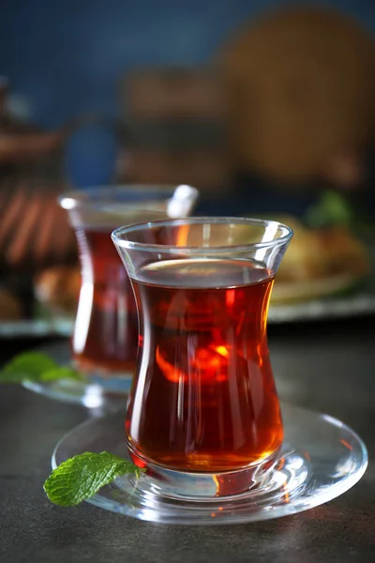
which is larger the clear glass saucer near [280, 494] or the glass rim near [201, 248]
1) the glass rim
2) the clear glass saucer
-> 2)
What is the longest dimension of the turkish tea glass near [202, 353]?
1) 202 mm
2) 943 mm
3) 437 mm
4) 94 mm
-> 4)
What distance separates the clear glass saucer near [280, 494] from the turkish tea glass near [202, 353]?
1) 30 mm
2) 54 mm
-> 2)
